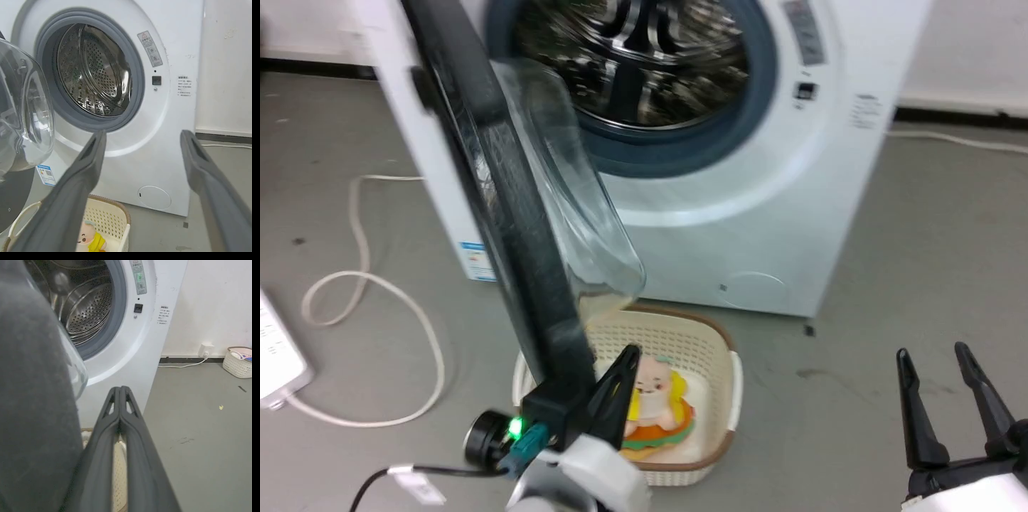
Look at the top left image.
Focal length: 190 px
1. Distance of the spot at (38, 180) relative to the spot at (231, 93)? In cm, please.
About 100.2 centimeters apart.
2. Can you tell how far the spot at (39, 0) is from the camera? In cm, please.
It's 46.0 centimeters away.
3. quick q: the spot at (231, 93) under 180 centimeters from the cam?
Yes.
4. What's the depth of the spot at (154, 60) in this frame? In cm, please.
About 42.5 centimeters.
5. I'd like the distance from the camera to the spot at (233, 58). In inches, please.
Its depth is about 31.4 inches.
